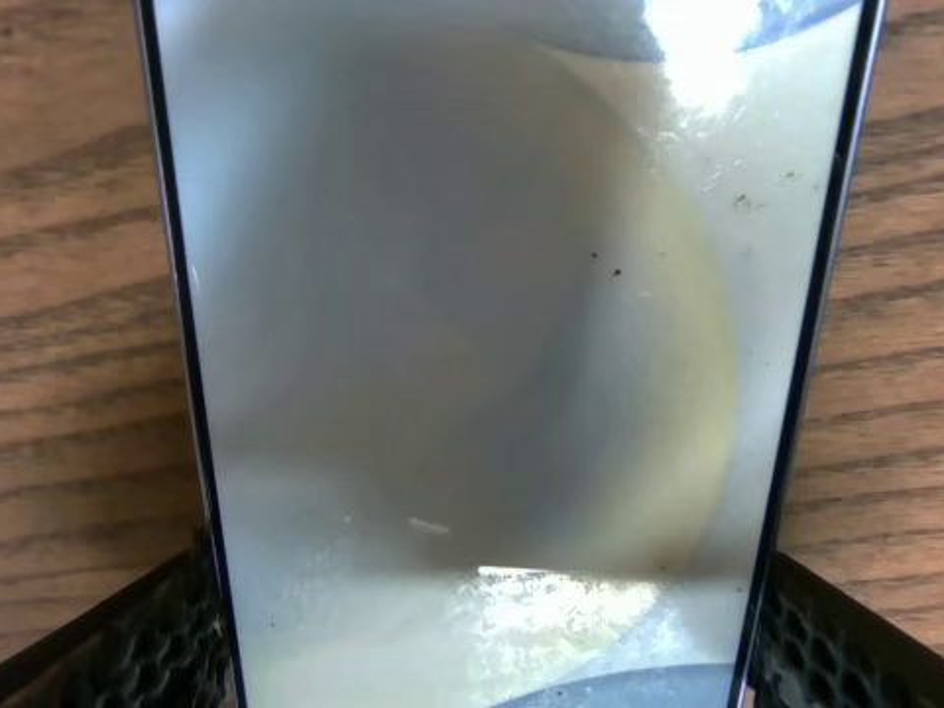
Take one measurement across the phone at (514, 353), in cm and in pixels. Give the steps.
Physical size ≈ 7.9 cm
Endpoints: (185, 353), (813, 353)
Size in the image = 813 - 185 = 628 px
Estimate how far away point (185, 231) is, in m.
0.074
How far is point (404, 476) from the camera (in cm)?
8.3
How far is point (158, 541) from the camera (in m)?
0.096
